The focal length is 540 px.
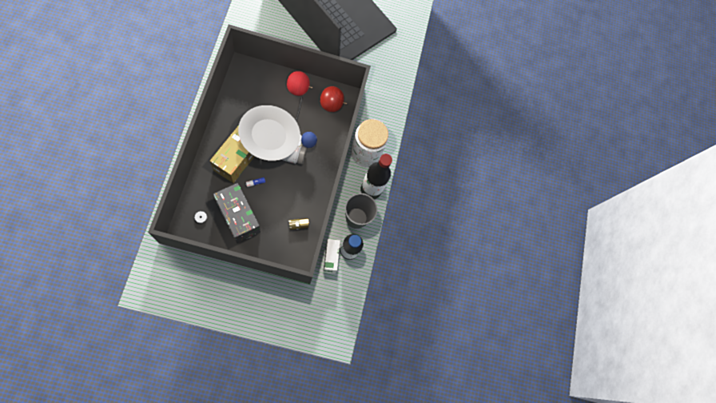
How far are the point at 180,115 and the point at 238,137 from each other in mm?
1025

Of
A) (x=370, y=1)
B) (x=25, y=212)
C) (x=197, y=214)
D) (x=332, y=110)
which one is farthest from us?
(x=25, y=212)

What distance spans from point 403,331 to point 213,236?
1.046m

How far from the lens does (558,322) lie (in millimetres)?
2263

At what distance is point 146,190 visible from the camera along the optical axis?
2193mm

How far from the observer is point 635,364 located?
181.9 cm

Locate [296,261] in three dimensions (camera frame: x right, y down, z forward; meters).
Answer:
(-0.162, 0.158, 1.403)

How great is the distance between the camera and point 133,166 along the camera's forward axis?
7.267ft

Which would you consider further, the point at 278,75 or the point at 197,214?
the point at 278,75

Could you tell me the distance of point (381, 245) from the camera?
7.410 feet

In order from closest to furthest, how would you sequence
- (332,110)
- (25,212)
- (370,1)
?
(332,110) < (370,1) < (25,212)

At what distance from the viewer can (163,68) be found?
2.359m

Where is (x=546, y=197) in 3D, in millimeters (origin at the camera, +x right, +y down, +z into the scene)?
(854, -16, 2425)

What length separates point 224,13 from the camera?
2479 mm

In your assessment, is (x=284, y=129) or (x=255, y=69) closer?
(x=284, y=129)

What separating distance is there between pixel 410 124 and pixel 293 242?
119.4 centimetres

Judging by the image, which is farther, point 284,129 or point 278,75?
point 278,75

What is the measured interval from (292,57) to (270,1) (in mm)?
245

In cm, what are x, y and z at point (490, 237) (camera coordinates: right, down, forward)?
(57.5, 15.5, 233.4)

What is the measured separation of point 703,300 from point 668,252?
0.812ft

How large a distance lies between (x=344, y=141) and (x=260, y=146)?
0.253 meters

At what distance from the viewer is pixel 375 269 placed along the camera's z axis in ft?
7.302

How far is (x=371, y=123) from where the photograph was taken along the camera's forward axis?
1399mm
